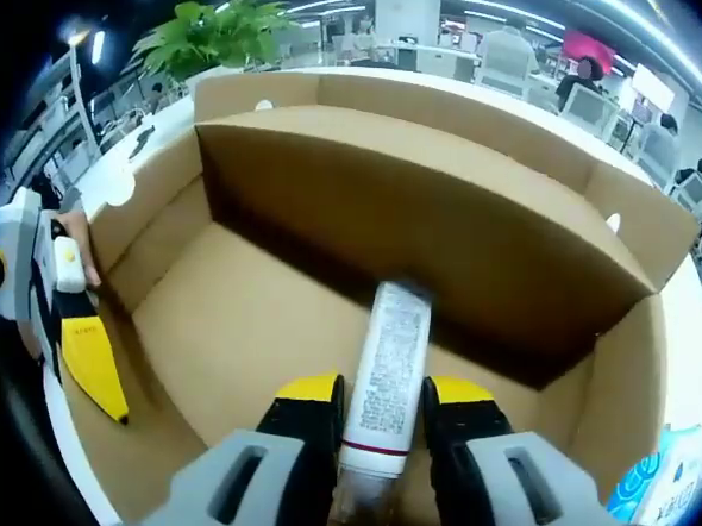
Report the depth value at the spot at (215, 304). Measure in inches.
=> The depth is 5.9in.
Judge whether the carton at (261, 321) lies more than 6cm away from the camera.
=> yes
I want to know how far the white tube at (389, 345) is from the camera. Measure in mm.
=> Approximately 97mm.
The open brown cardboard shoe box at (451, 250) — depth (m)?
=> It's about 0.094m away.
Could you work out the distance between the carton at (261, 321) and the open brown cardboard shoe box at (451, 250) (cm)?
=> ~11.3cm
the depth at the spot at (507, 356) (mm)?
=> That's 115mm.
